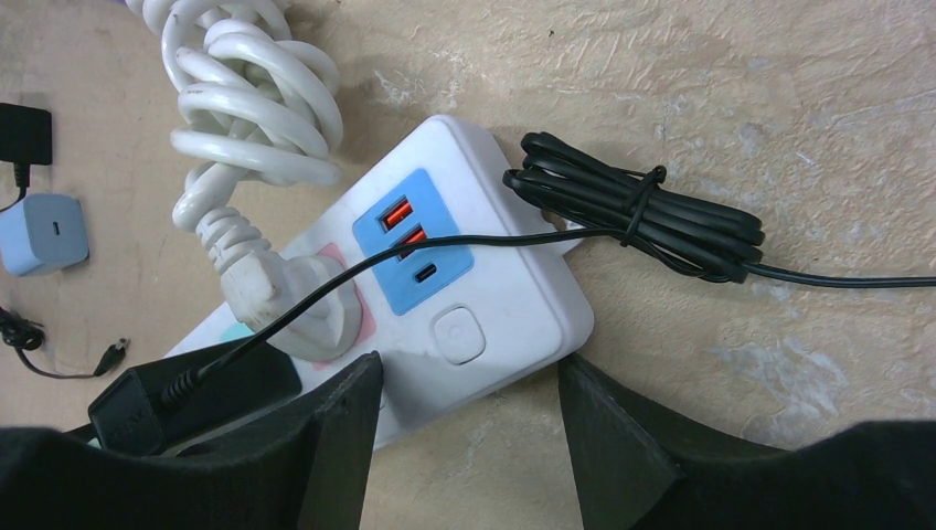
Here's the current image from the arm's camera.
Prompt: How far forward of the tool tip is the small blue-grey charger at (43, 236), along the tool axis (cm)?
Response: 12.1 cm.

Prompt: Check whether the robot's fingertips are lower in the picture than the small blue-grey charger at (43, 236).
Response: Yes.

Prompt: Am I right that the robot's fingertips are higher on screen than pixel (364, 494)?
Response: Yes.

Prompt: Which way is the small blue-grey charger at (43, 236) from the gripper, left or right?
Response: Left.

